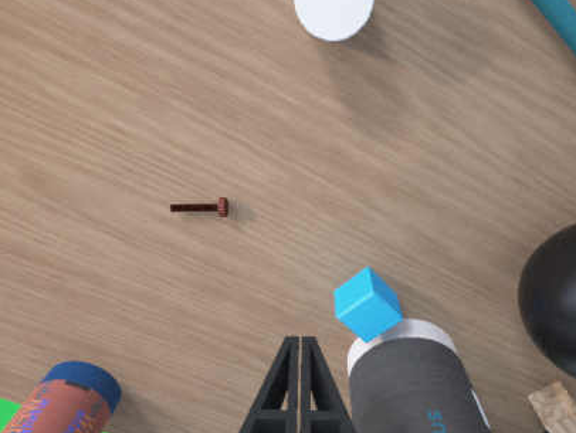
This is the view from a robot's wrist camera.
- Tell me how far into the scene the bolt near column 205, row 207 sits, measured from the camera. Tell me briefly.
- Close to 7.5 inches.
- closer one? the surface at column 240, row 324 / the surface at column 156, row 166
Tell me briefly.
- The surface at column 156, row 166.
- Tell me how far into the scene the block near column 368, row 305 sits, measured from the camera. Tell me briefly.
- Somewhere near 7.3 inches.
- Can you measure the surface at column 485, row 166 to the block near column 368, row 305? Answer in a sentence.
- It's about 3.3 inches.
